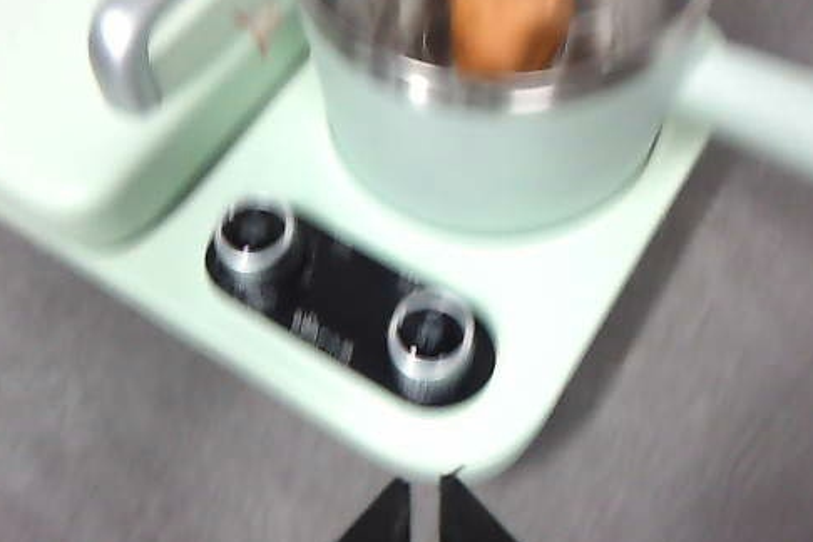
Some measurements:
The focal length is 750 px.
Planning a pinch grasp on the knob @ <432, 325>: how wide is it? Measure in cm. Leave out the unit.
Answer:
3.2
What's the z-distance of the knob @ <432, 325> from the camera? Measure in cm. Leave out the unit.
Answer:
28.5
